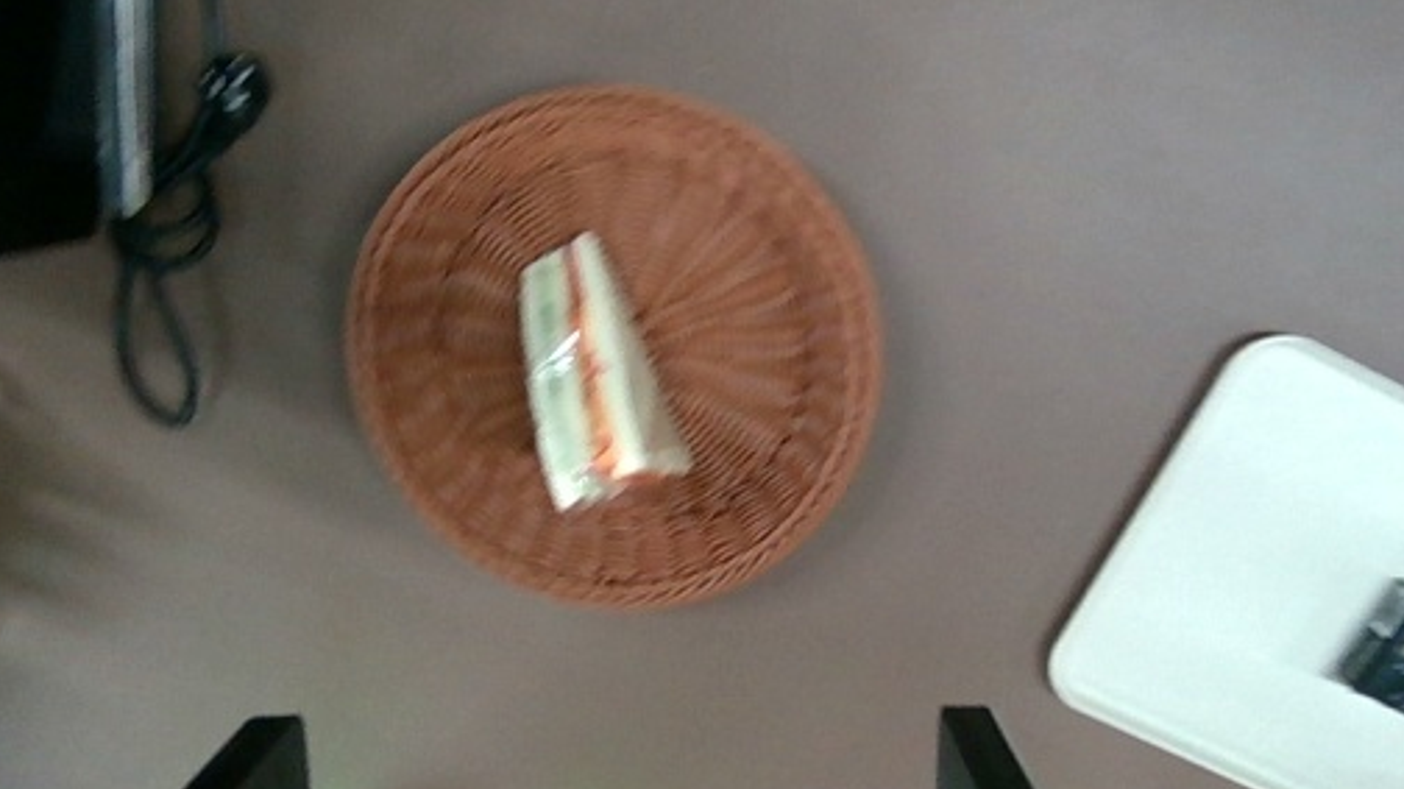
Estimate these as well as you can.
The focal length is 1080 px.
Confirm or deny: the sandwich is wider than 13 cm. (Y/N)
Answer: N
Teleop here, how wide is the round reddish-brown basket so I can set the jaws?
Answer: Roughly 29.5 cm.
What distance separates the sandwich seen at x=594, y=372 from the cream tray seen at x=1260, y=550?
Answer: The distance is about 41.6 cm.
